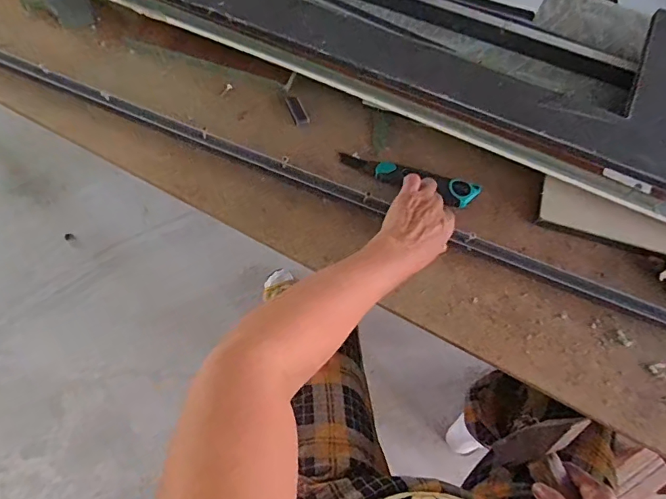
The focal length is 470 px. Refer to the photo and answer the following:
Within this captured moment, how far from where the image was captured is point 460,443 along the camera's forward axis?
94.8cm

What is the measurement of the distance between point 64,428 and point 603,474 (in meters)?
1.00

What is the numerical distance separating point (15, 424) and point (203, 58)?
88.9cm

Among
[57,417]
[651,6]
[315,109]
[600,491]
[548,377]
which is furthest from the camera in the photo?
[57,417]

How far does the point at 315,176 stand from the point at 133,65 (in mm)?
323

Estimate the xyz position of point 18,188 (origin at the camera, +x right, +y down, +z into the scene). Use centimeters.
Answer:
(-77.9, -15.1, 116.3)

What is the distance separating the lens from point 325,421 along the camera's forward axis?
1.780 ft

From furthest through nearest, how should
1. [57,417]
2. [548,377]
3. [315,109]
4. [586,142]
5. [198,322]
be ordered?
[198,322], [57,417], [315,109], [586,142], [548,377]

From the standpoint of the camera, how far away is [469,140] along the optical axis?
61.9 centimetres

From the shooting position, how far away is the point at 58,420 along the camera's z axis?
1003 mm

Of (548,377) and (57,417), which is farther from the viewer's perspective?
(57,417)

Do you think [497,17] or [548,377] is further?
[497,17]

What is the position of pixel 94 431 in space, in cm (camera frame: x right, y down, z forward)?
(-52.4, 40.1, 103.2)

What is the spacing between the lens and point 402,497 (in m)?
0.45

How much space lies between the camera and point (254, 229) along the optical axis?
60.7cm

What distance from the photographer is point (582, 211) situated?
603mm

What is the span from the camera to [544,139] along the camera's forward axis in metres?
0.59

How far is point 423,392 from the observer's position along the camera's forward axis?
3.413 feet

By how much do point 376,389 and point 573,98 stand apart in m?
0.69

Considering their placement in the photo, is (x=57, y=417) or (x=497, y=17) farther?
(x=57, y=417)

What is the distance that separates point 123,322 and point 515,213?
93.3cm

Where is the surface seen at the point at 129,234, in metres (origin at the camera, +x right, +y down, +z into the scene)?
(-0.514, -0.037, 1.183)

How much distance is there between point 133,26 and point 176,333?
0.72 meters
